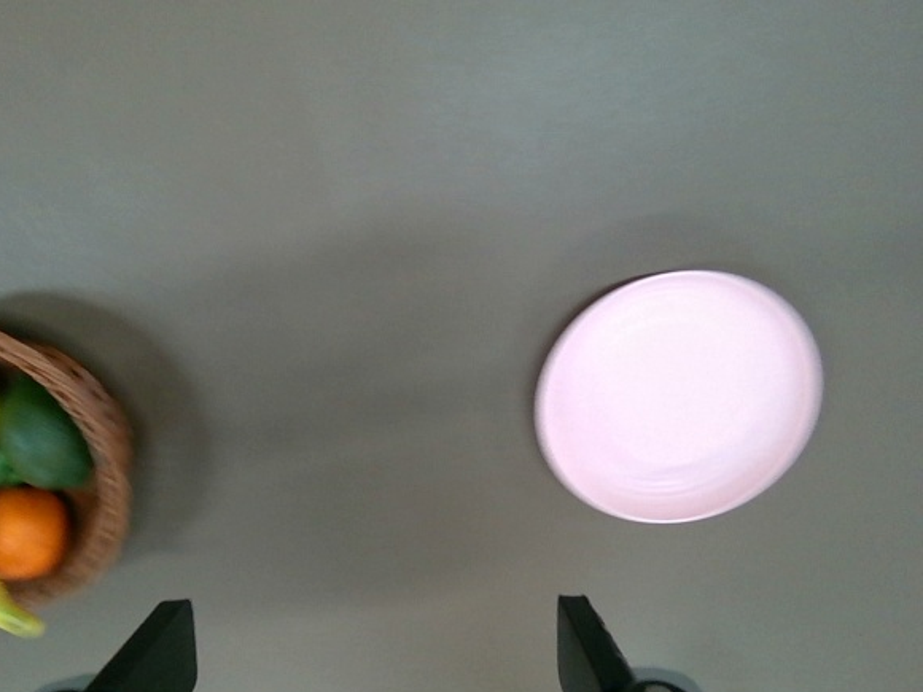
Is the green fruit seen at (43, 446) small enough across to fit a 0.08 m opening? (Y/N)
Y
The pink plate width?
0.206 m
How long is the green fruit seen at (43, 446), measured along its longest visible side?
0.083 m
